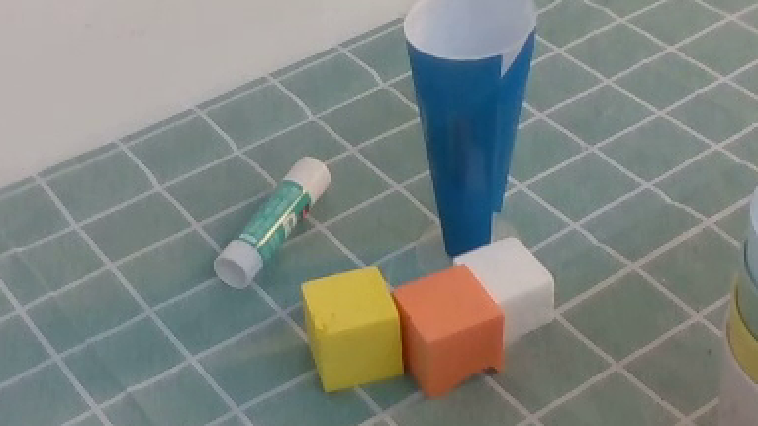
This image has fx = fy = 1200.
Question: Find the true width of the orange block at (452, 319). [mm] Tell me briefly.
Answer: The width across the orange block at (452, 319) works out to 42 millimetres.

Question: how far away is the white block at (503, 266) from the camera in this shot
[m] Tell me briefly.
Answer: Along the camera's viewing axis, the white block at (503, 266) is 0.517 metres out.

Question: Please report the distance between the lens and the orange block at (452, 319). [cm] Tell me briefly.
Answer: The distance from the camera to the orange block at (452, 319) is 48.6 centimetres.

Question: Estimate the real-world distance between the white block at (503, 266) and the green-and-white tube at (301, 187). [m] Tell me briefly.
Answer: The distance from the white block at (503, 266) to the green-and-white tube at (301, 187) is 0.122 metres.

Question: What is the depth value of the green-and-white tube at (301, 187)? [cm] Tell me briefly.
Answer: The green-and-white tube at (301, 187) appears at a camera distance of 58.6 centimetres.

